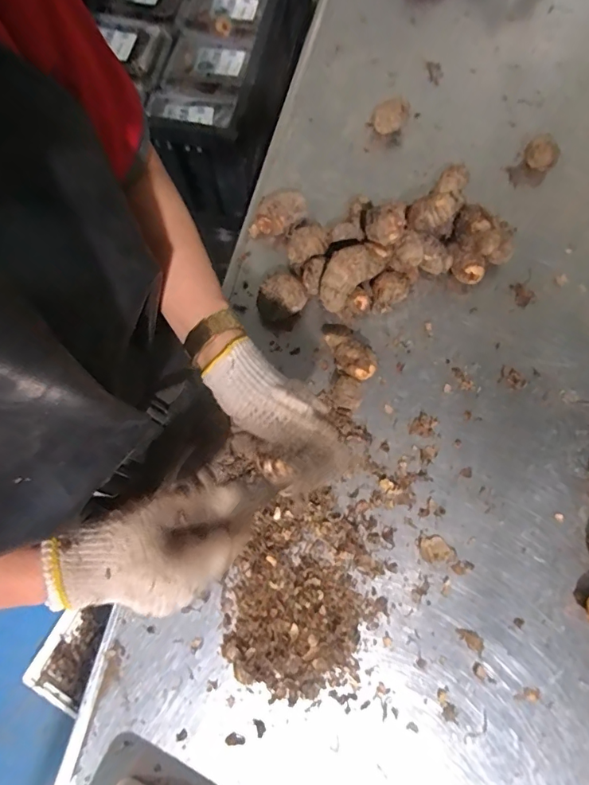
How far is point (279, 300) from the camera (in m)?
0.556
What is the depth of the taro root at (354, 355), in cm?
56.5
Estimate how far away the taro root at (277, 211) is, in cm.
61.7
